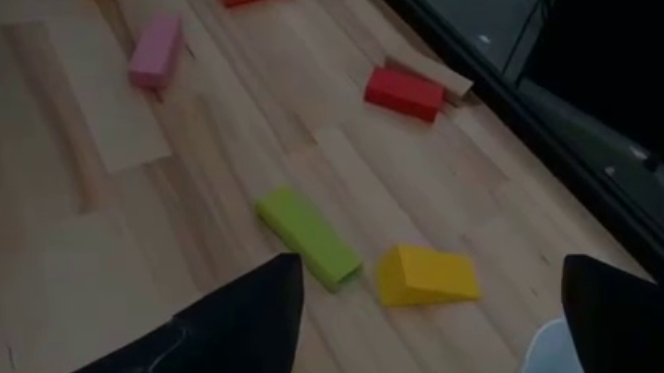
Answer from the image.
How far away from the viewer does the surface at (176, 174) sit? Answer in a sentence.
I'd say 35.8cm.
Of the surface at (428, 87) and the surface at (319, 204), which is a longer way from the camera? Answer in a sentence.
That's the surface at (428, 87).
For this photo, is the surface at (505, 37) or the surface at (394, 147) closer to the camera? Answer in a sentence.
The surface at (394, 147) is in front.
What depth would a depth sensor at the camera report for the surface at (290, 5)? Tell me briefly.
Roughly 49.7cm.
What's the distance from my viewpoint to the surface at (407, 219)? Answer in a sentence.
It's about 35.7cm away.
